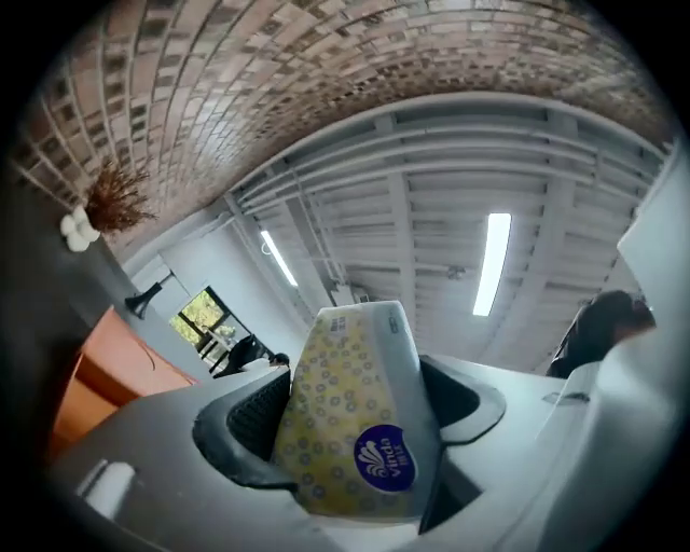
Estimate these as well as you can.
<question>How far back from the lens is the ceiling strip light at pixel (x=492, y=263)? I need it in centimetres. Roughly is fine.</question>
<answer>114</answer>
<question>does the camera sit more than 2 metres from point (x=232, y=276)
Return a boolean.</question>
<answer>True</answer>
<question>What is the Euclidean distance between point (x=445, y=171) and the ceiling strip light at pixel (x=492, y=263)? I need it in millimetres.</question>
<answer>922</answer>
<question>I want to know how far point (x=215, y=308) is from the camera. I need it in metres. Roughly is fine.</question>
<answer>2.47</answer>
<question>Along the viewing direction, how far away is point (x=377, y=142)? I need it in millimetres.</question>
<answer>1014</answer>
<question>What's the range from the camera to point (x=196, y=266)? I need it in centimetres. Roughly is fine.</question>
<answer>218</answer>
